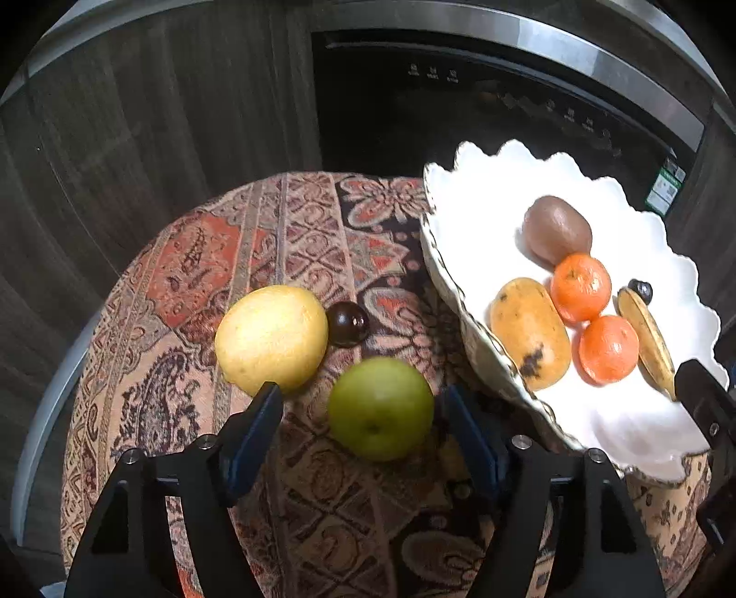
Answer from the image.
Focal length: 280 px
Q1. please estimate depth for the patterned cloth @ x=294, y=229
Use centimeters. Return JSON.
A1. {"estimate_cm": 23.0}

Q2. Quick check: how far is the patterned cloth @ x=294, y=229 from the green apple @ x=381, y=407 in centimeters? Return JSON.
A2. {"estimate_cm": 17.7}

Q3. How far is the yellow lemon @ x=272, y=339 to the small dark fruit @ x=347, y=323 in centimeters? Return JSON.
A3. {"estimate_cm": 4.8}

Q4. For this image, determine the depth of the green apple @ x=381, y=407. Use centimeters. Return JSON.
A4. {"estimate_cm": 10.7}

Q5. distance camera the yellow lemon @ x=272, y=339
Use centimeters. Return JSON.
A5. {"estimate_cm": 11.8}

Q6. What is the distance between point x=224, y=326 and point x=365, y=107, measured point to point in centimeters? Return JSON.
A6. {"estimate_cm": 40.9}

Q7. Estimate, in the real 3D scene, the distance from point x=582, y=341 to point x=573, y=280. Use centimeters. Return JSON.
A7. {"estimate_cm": 3.9}

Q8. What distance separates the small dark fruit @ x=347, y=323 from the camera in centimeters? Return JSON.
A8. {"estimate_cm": 15.4}

